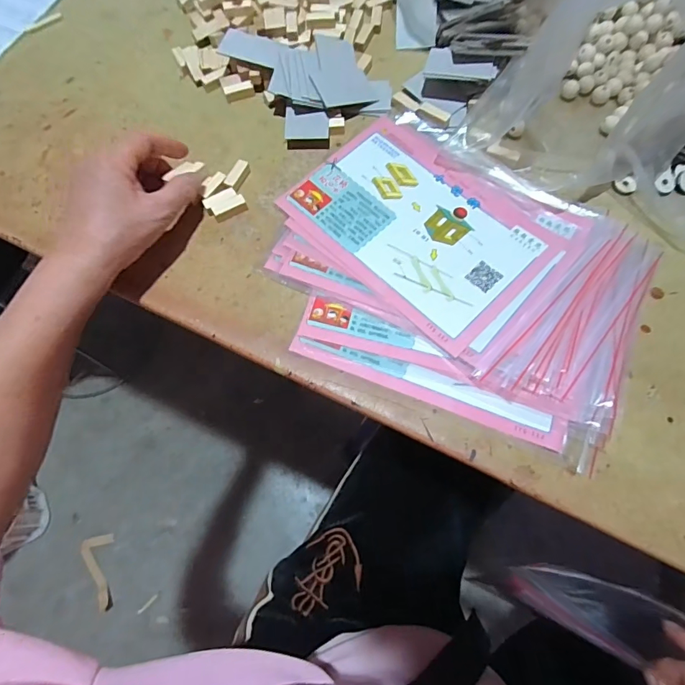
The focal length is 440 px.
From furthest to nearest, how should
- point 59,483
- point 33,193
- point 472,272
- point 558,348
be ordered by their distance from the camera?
point 59,483 → point 33,193 → point 472,272 → point 558,348

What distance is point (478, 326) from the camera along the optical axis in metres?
0.343

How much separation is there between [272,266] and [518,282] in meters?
0.203

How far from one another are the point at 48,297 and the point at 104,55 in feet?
1.100

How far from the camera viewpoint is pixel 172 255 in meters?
0.380

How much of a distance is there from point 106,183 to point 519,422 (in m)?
0.353

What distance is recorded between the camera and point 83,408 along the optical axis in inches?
42.89

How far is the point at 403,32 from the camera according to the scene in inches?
17.93

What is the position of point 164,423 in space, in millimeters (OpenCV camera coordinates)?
(-439, 200, 1081)

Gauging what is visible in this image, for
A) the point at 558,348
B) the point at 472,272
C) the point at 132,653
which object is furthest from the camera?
the point at 132,653

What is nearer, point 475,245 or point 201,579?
point 475,245

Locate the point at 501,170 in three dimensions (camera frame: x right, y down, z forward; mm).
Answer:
(142, -154, 391)

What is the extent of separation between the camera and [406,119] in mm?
417

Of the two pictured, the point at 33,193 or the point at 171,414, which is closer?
the point at 33,193

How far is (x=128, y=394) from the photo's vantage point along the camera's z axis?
1.120m

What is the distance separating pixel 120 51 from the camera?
0.473 metres

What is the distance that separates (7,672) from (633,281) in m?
0.462

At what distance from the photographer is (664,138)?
37.1cm

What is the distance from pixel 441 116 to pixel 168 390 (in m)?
0.953

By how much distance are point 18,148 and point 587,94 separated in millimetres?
553

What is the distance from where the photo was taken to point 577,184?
38.5 cm

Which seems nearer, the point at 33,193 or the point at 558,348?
the point at 558,348

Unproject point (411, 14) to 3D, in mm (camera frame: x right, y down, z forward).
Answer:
(71, -338, 452)
